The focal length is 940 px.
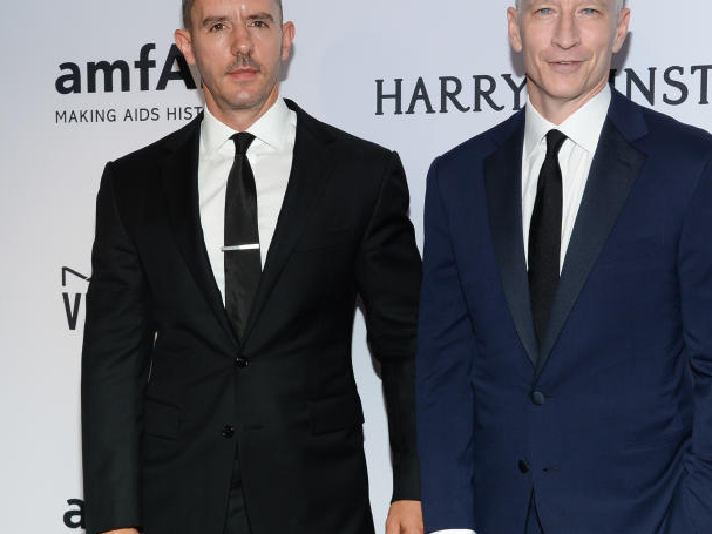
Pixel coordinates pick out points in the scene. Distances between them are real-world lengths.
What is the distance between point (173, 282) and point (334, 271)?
366mm

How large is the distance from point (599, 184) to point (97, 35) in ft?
6.74

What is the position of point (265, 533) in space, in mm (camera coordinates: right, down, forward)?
(-197, 584, 2087)

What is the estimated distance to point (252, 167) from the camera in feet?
7.46

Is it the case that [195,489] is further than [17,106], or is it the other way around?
[17,106]

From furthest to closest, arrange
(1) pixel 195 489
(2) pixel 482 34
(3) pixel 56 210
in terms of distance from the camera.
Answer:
(3) pixel 56 210 > (2) pixel 482 34 > (1) pixel 195 489

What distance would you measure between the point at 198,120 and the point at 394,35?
2.61ft

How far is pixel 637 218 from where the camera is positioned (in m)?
1.81

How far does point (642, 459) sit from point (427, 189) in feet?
2.45

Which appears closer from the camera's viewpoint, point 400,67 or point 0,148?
point 400,67

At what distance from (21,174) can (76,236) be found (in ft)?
1.03

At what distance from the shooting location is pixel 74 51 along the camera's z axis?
3.29 meters

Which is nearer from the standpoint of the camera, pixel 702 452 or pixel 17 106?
pixel 702 452

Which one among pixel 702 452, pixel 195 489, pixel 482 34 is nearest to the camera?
pixel 702 452

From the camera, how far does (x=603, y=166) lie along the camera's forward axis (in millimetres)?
1856

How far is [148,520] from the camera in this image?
7.17ft

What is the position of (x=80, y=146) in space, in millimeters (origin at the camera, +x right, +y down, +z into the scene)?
(-949, -418, 3310)

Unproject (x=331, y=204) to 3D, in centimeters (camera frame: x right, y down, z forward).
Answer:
(-6, -14, 219)

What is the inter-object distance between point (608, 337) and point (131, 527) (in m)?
1.15

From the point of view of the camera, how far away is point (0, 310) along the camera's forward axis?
11.4 ft

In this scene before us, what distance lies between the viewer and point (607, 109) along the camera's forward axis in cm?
197

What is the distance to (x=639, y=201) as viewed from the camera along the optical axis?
5.96 feet

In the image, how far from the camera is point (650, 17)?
2638 millimetres
